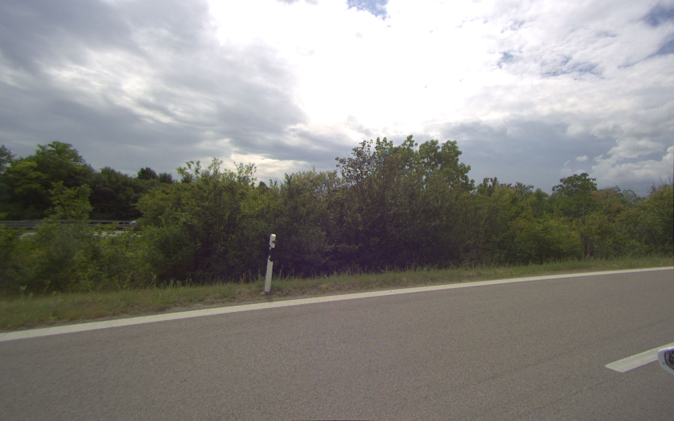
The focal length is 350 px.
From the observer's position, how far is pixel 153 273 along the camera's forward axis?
35.9 feet

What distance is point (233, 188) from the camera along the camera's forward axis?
1257 centimetres

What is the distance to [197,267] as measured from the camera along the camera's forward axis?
1172 cm

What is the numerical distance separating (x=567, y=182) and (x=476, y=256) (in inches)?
2485

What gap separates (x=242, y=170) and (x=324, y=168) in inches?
200

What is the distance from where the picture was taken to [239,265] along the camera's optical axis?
38.6 ft

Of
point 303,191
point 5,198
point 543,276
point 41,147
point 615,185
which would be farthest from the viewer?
point 615,185

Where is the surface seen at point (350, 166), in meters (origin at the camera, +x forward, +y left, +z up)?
(13.40, -0.43, 1.74)

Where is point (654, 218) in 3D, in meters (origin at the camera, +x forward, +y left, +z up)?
(23.02, -20.95, -0.32)

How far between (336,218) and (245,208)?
4.14 meters

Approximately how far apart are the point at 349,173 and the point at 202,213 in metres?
5.63

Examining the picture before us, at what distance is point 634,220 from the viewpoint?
25252 millimetres

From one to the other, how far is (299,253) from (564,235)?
14.1 meters

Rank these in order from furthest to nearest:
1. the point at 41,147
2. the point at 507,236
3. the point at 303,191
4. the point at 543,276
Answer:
the point at 41,147, the point at 507,236, the point at 303,191, the point at 543,276

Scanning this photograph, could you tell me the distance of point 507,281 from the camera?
306 inches

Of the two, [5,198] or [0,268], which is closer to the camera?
[0,268]

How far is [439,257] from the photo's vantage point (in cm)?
1498

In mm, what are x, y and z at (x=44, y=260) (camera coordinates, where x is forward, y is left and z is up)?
(10191, 8697, -1334)

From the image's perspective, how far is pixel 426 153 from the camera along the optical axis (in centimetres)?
2334

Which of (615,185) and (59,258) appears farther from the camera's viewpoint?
(615,185)

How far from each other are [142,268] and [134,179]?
59220 millimetres

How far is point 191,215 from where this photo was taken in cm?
1159

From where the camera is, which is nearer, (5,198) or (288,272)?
(288,272)
